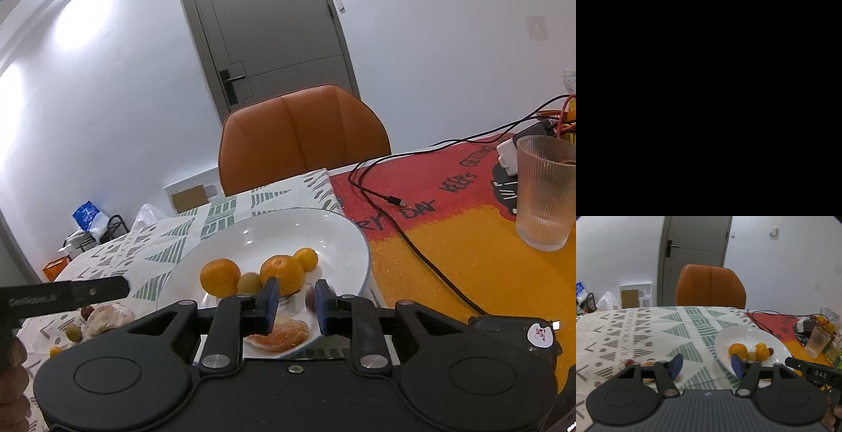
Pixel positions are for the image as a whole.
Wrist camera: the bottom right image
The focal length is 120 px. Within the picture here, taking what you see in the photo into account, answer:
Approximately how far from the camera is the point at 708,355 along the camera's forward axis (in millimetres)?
280

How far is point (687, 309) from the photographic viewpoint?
462 millimetres

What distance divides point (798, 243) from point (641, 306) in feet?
5.971

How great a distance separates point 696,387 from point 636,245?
5.413 feet

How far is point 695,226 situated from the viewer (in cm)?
118.5

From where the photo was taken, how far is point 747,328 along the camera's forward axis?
34.2 cm

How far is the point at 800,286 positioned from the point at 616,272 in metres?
1.926

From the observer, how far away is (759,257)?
3.147ft

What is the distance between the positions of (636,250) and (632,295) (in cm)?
59.1

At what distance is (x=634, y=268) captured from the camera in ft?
4.036

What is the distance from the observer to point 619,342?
25.0 cm

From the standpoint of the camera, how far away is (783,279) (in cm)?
76.5

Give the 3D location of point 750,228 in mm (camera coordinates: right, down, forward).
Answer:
(459, -1077, 971)

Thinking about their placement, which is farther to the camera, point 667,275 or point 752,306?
point 667,275

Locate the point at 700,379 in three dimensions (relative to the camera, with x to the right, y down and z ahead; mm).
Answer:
(-13, 97, 220)

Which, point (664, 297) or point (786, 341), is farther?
point (664, 297)
